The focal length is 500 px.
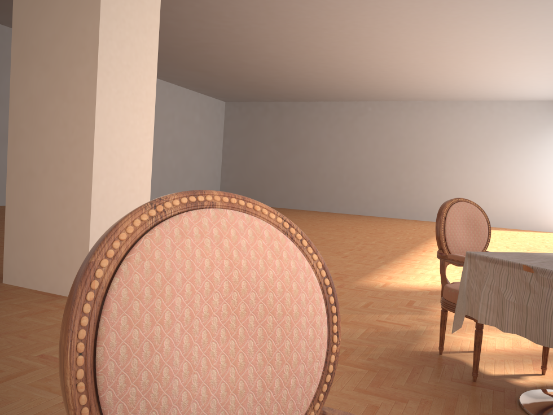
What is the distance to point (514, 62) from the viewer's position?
11.3m

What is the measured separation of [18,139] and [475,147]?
14.9 m

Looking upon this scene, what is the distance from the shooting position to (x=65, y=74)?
3.68m

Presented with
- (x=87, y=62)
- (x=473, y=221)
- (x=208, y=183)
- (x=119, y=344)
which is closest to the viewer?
(x=119, y=344)

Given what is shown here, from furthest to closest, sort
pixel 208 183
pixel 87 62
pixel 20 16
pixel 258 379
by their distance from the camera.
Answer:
pixel 208 183, pixel 20 16, pixel 87 62, pixel 258 379

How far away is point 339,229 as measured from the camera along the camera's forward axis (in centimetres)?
1117

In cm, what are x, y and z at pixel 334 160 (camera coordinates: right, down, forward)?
(209, -171, 1810)

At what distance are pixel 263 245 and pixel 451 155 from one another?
1687 cm

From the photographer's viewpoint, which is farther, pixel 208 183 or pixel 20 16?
pixel 208 183

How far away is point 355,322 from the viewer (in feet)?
11.6

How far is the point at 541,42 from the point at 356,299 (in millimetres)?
8063

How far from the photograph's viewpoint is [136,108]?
13.0 ft

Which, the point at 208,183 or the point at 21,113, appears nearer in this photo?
the point at 21,113

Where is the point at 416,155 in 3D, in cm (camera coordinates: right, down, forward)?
(473, -175, 1690)

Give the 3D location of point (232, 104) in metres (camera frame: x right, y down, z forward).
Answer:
(-1.73, -4.07, 19.78)

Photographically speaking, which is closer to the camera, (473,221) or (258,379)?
(258,379)

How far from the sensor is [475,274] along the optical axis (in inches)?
92.8

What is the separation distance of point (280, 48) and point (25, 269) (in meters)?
8.85

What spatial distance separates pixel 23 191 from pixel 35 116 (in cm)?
59

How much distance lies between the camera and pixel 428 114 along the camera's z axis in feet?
54.9

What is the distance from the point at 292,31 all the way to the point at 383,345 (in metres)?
8.33

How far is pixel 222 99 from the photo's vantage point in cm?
1923

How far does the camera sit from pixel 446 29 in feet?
30.6
